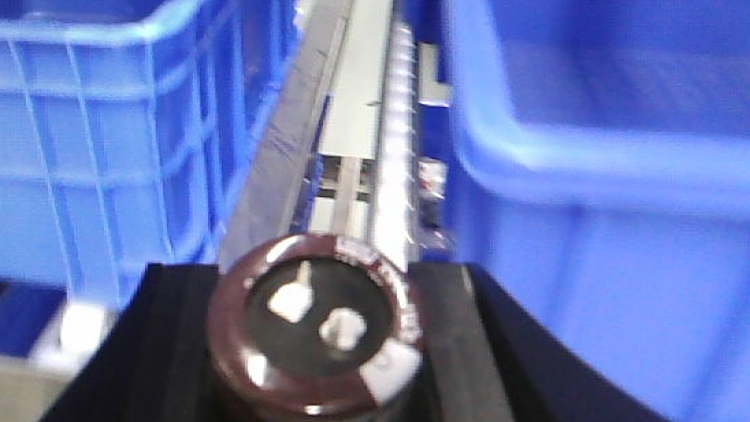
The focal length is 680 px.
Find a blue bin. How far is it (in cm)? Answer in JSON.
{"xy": [85, 34], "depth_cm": 29.5}
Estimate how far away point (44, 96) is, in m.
0.316
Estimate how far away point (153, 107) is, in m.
0.318
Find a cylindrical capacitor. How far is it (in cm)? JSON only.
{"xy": [316, 329], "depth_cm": 8.6}
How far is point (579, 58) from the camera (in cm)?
65.3
